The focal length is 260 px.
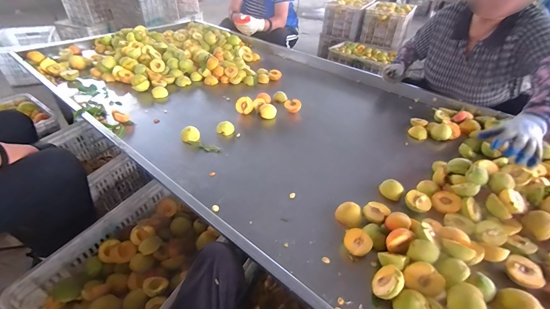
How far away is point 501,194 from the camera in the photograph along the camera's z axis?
0.660m

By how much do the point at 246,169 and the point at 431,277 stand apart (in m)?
0.527

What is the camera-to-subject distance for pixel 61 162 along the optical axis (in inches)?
32.16

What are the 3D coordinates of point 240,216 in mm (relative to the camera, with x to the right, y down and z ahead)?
(-88, 157, 652)

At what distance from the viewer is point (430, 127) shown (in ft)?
3.216

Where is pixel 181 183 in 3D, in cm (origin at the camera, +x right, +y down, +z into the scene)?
(-25.6, 8.0, 71.1)

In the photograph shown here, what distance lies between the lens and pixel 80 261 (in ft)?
2.364

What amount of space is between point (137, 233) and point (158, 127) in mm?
368

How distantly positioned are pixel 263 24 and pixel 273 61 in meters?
0.265

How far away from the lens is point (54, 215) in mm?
877

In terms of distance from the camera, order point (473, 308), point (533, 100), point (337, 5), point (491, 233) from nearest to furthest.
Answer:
1. point (473, 308)
2. point (491, 233)
3. point (533, 100)
4. point (337, 5)

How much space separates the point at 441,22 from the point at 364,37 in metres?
1.403

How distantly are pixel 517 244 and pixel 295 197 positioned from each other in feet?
1.701

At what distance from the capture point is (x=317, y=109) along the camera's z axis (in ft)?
3.651

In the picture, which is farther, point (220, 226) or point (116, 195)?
point (116, 195)

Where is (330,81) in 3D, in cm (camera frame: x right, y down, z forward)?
(32.3, -42.7, 150.9)

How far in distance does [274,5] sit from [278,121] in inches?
47.39

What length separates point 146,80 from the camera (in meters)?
1.120

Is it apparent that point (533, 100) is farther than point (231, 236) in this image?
Yes

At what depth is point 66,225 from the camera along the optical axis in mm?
922

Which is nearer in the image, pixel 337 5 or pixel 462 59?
pixel 462 59

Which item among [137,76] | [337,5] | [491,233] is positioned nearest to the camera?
[491,233]

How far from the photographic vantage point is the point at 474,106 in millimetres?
1065
